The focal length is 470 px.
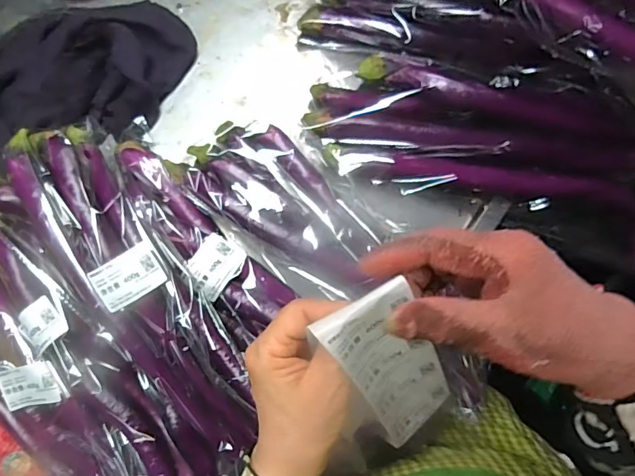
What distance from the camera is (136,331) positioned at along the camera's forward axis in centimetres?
36.8

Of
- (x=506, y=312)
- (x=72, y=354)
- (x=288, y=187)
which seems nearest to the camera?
(x=506, y=312)

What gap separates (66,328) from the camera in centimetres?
37.8

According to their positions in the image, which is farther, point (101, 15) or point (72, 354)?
point (101, 15)

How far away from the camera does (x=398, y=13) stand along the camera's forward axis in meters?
0.505

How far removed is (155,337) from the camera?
1.221 ft

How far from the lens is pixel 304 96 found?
0.529m

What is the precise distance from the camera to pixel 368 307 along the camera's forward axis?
28.0cm

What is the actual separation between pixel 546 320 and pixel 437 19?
1.143 feet

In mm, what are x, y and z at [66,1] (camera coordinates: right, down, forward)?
(-283, -263, 509)

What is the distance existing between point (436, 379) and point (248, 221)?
0.692 feet

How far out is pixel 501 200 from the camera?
0.507 meters

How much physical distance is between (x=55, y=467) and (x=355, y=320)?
0.342m

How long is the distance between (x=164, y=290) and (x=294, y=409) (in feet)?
0.551

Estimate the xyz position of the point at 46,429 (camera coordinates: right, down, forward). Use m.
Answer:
(-0.261, 0.185, 0.393)

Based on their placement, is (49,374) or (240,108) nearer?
(49,374)

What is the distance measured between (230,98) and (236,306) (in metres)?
0.239

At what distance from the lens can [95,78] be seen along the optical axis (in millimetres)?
478

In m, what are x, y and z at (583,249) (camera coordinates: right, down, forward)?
(0.254, 0.017, 0.516)

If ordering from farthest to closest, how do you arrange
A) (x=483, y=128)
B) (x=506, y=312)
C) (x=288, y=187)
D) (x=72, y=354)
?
(x=483, y=128)
(x=288, y=187)
(x=72, y=354)
(x=506, y=312)

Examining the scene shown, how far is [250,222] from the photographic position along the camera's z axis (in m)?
0.439

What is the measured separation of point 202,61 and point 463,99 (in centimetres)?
26.9

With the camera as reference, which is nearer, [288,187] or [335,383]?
[335,383]
